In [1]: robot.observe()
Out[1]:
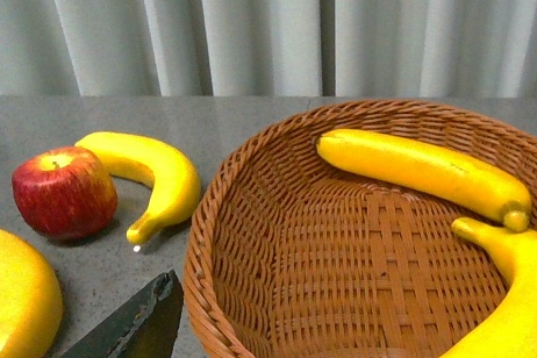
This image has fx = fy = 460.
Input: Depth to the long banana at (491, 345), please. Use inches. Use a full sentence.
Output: Relative to the camera, the long banana at (491, 345) sits at a depth of 8.8 inches.
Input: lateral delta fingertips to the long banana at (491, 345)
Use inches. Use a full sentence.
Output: The off-center distance of the long banana at (491, 345) from the gripper centerline is 3.0 inches to the right.
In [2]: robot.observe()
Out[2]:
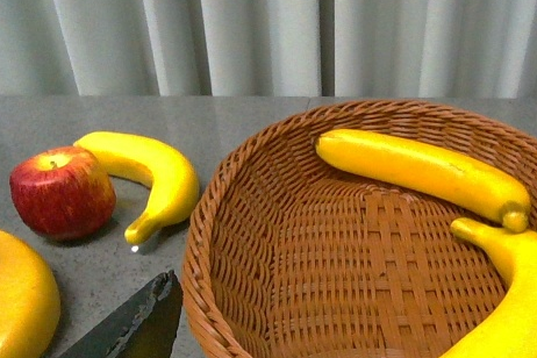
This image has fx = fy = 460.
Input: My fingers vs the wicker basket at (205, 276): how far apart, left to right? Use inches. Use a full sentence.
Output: The left/right displacement of the wicker basket at (205, 276) relative to the tool tip is 2.6 inches to the left.
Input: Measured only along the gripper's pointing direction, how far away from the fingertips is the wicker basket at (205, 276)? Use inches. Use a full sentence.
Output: Projected onto the approach axis, the distance from the fingertips to the wicker basket at (205, 276) comes to 4.3 inches.
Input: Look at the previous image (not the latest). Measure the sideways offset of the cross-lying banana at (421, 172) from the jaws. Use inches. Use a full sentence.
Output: The side-to-side move that centers the gripper on the cross-lying banana at (421, 172) is 3.1 inches to the right.
